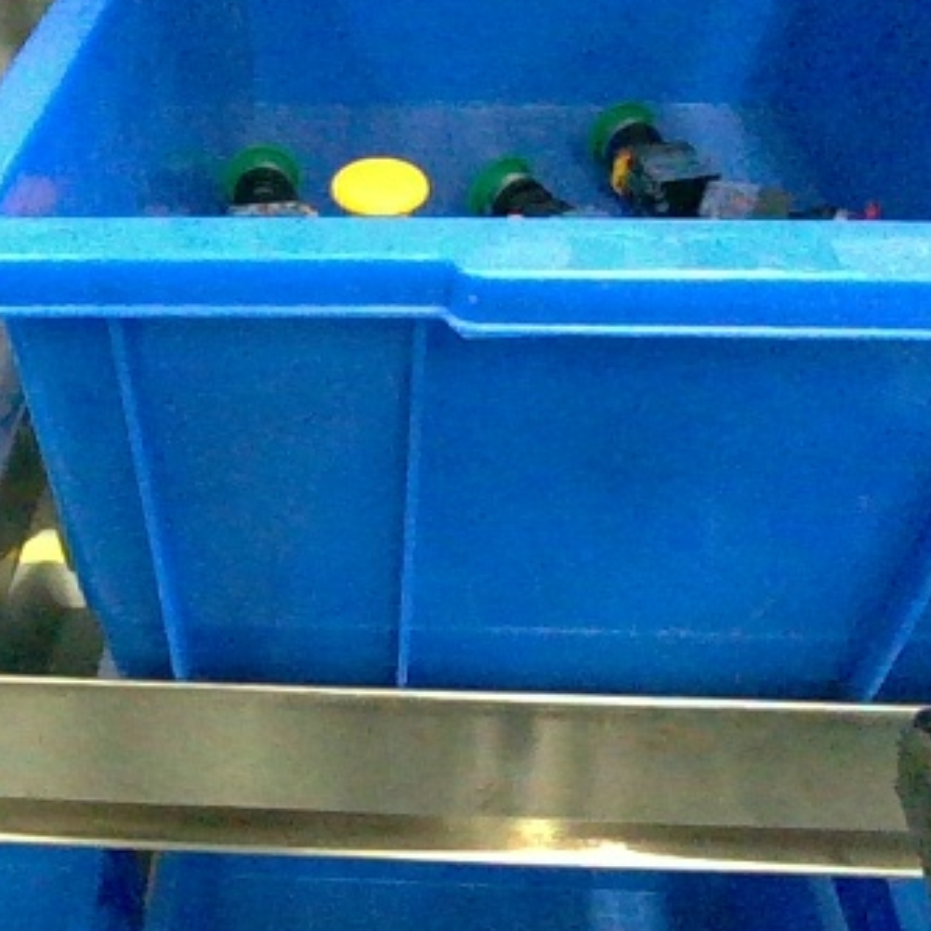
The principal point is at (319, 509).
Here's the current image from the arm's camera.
Question: where's the yellow button relative to the fingertips? xyz in cm, axes x right, y down, z forward
Answer: 1.8, -17.1, 41.3

